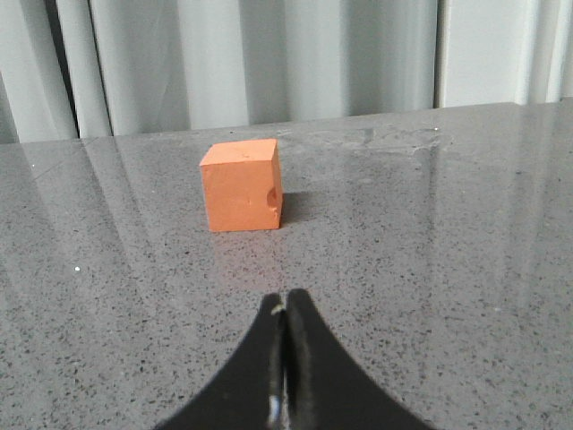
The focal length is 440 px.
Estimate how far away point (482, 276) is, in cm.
28.5
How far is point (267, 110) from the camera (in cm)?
72.6
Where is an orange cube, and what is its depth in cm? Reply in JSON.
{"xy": [239, 170], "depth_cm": 35.3}
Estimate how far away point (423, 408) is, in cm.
19.8
